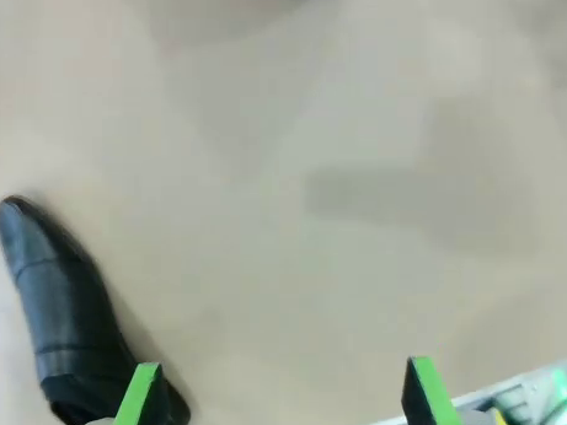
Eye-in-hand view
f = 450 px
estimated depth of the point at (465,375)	308 mm
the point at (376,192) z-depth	288 mm
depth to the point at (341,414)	347 mm
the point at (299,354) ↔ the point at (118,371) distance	149 mm
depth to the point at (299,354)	339 mm
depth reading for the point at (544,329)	282 mm
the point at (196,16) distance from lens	284 mm
